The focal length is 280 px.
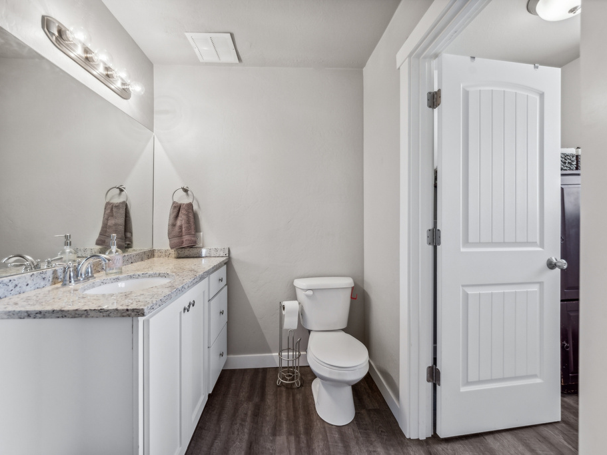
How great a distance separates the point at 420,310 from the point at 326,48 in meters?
1.82

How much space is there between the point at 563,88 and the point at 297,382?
2.78 metres

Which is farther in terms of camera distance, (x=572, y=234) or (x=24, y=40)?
(x=572, y=234)

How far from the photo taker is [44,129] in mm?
1214

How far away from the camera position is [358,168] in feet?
7.39

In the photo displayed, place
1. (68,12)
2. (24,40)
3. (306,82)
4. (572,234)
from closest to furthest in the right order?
(24,40) → (68,12) → (572,234) → (306,82)

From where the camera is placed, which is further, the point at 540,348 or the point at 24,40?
the point at 540,348

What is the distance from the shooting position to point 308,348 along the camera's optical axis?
171 cm

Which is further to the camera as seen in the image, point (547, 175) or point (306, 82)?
point (306, 82)

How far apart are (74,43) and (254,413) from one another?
2173 millimetres

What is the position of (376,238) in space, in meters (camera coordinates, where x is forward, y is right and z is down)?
(1.95, 0.50, 0.07)

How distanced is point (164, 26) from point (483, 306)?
2463 millimetres

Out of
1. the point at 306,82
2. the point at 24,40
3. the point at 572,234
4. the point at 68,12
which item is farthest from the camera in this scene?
the point at 306,82

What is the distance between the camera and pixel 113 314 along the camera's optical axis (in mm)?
854

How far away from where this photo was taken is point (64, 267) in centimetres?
126

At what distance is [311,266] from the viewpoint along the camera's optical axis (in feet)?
7.27

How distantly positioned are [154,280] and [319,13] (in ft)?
5.95

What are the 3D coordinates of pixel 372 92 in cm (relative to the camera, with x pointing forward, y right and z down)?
(200, 49, -96)

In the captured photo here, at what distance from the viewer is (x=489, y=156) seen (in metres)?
1.44

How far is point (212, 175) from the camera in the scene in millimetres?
2149

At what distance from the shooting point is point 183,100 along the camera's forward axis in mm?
2144

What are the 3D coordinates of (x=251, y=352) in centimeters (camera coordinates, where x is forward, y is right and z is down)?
(218, -41, 97)

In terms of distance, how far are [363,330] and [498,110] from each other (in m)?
1.71
